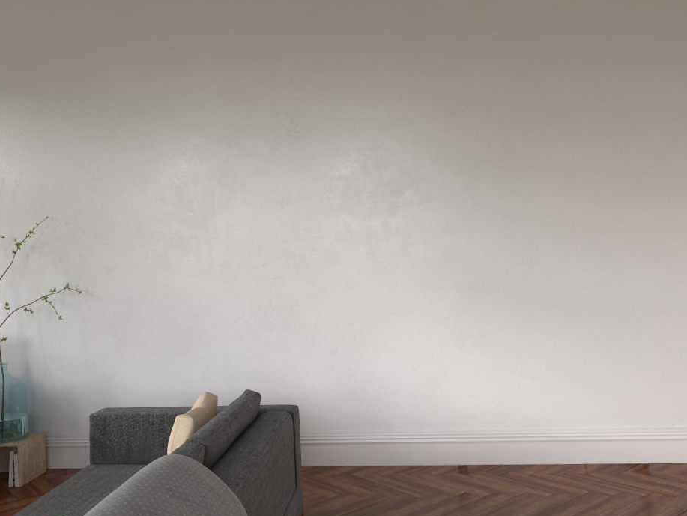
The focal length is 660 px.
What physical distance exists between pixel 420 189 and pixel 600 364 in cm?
178

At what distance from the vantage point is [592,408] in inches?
187

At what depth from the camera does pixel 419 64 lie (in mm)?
4858

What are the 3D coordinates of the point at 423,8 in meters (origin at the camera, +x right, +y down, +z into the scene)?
(0.58, -1.81, 4.86)

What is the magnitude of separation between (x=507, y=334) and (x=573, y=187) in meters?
1.14

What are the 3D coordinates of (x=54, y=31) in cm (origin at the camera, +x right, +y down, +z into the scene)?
(-222, -174, 508)

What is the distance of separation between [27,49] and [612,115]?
14.4 feet

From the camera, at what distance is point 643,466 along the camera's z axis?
461cm

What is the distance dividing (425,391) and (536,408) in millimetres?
799

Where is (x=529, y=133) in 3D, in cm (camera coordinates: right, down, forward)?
(133, -89, 479)

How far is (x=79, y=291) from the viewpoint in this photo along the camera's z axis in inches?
194

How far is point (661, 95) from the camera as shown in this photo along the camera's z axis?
4.72 metres

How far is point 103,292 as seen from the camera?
504cm

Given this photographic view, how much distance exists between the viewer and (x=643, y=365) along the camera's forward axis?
4713 mm

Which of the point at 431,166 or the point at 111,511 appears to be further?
the point at 431,166

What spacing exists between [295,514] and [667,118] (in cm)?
365

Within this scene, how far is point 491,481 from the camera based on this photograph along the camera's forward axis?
4.40 metres

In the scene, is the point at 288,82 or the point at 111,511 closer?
the point at 111,511

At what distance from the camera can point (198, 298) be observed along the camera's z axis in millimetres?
4977

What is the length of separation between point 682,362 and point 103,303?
4235 millimetres

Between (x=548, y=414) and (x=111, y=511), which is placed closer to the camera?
(x=111, y=511)
